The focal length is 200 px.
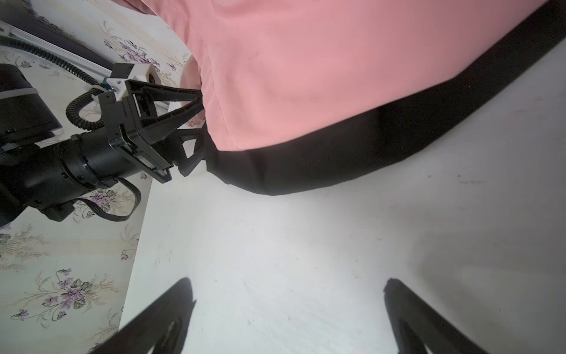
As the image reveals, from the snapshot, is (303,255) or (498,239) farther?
(303,255)

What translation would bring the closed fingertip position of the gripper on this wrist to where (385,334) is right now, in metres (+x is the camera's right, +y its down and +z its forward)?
(0.056, 0.032, 0.015)

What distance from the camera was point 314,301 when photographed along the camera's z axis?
145 mm

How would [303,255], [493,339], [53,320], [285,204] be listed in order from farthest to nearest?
[53,320], [285,204], [303,255], [493,339]

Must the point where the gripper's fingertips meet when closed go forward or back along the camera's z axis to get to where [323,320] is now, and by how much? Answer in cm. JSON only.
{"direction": "forward", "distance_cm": 4.2}

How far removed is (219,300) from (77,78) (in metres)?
0.709

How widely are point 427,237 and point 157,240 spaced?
0.505 metres

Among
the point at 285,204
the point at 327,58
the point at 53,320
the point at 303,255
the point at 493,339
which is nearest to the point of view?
the point at 493,339

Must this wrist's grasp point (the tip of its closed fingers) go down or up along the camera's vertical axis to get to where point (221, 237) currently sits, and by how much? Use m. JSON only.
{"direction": "down", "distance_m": 0.024}

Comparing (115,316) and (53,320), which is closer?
(53,320)

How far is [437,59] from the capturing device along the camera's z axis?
0.094m

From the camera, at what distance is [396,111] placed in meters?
0.115

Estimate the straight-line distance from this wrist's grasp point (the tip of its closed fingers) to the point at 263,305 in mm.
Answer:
104

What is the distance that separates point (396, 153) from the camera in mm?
118

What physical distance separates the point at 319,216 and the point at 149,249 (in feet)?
1.629

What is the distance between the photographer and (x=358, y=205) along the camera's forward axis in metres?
0.136

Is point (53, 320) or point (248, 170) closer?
point (248, 170)

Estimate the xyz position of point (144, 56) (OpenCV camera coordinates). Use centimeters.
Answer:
(-38.7, -30.4, 54.2)

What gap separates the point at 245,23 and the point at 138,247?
0.626 m

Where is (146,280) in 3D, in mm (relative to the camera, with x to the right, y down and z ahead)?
(-315, 220, 445)

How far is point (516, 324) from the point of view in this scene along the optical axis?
80 millimetres

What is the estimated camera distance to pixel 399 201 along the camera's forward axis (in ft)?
0.389

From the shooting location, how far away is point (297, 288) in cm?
15.7

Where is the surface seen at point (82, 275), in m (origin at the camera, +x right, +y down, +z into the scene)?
(-0.545, 0.250, 0.531)

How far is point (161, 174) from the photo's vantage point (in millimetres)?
255

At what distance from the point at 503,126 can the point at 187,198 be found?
0.400 m

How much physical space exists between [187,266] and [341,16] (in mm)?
342
